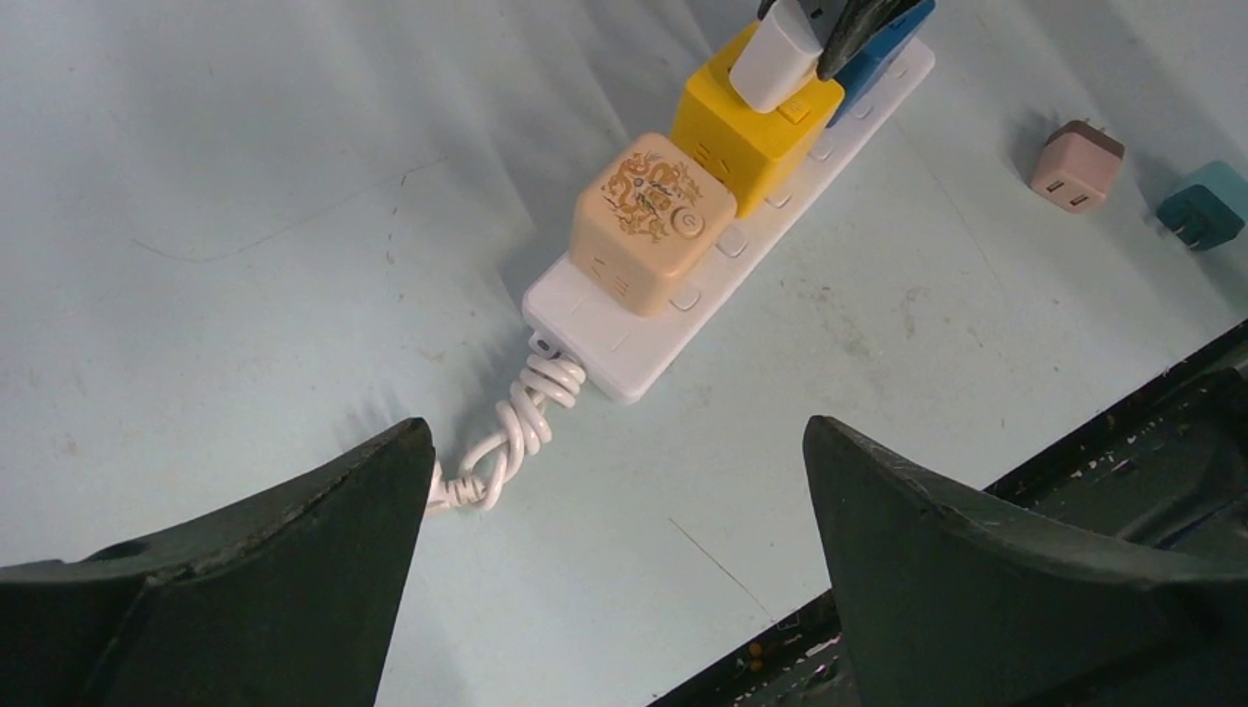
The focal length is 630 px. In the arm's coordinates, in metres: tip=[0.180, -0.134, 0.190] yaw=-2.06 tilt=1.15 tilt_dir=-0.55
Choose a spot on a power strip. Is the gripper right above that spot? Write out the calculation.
Power strip: at (626, 345)
Where the gripper would land: (573, 482)
Gap right in the image ≈ 0.024 m
Gap up in the image ≈ 0.066 m
Image right, in the arm's axes = (cos(yaw), sin(yaw)) = (cos(-2.06), sin(-2.06)) = (-0.470, -0.883)
Image up, in the arm's axes = (-sin(yaw), cos(yaw)) = (0.883, -0.470)
Move = gap right * image right + gap up * image up = 0.024 * (-0.470, -0.883) + 0.066 * (0.883, -0.470) = (0.047, -0.052) m
Goal = tip + move = (0.180, -0.134) + (0.047, -0.052) = (0.227, -0.186) m
Length of the move = sqrt(0.047^2 + (-0.052)^2) = 0.070 m
Lined up (within 0.02 m)? 0.070 >= 0.02, so no
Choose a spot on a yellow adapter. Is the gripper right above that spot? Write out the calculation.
Yellow adapter: at (751, 146)
Where the gripper would land: (573, 482)
Gap right in the image ≈ 0.075 m
Gap up in the image ≈ 0.148 m
Image right, in the arm's axes = (cos(yaw), sin(yaw)) = (cos(-2.06), sin(-2.06)) = (-0.470, -0.883)
Image up, in the arm's axes = (-sin(yaw), cos(yaw)) = (0.883, -0.470)
Move = gap right * image right + gap up * image up = 0.075 * (-0.470, -0.883) + 0.148 * (0.883, -0.470) = (0.095, -0.136) m
Goal = tip + move = (0.180, -0.134) + (0.095, -0.136) = (0.275, -0.270) m
Length of the move = sqrt(0.095^2 + (-0.136)^2) = 0.166 m
Lined up (within 0.02 m)? 0.166 >= 0.02, so no
